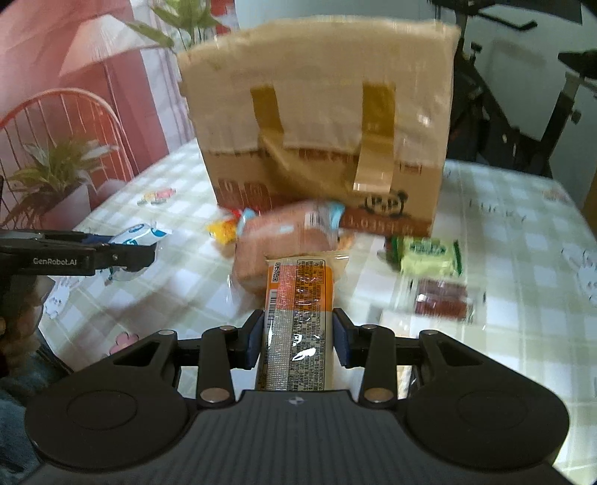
I'm trying to figure out if the point at column 428, row 290 or the point at column 205, row 274 is closer to the camera. Which?
point at column 428, row 290
How far from the point at column 207, row 357 is the point at column 256, row 326 (cm)? Leave out the unit.
4.4
Report the point-to-point distance between the point at column 353, row 251 and the point at column 365, row 211. [cm] Leave out the unit.
4.4
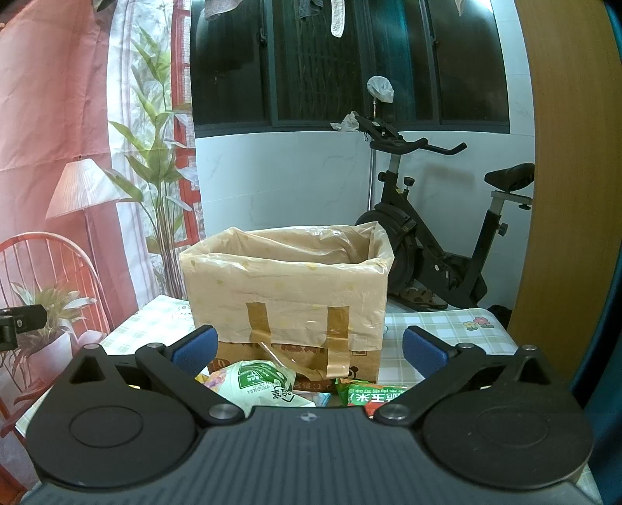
I'm trying to figure out if the point at column 320, row 59 or the point at column 252, row 390 is closer to the camera. Which?
point at column 252, row 390
How far from the point at column 457, row 110 is the point at column 320, row 59 (cm)? Leave out the unit.
93.2
Report the point-to-point distance between the point at column 353, row 54 and the point at column 212, row 171. [cm] Leave out the unit.
133.4
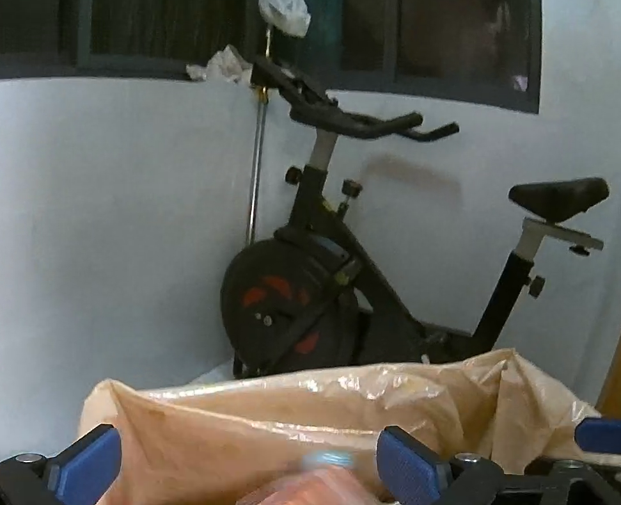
I'm trying to figure out if the point at column 169, row 401 or the point at column 23, row 479 is closer to the camera. Which?
point at column 23, row 479
How far from the point at column 169, row 401 is the point at column 222, row 41 (cm)? Leave out the unit.
156.8
Report the point-to-point distance between the point at column 120, row 141 and the point at column 23, row 479. [cm] Leave out the unit.
120.3
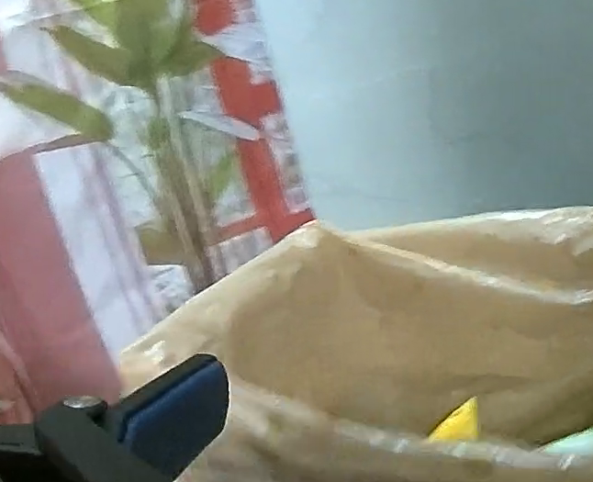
How far from the point at column 346, row 86 is the point at column 125, row 178 (cm)? Leave out the unit.
58.0
Report the point-to-point distance between the point at column 363, row 30 and the point at column 148, row 245. [cm] Leave out the unit.
63.6
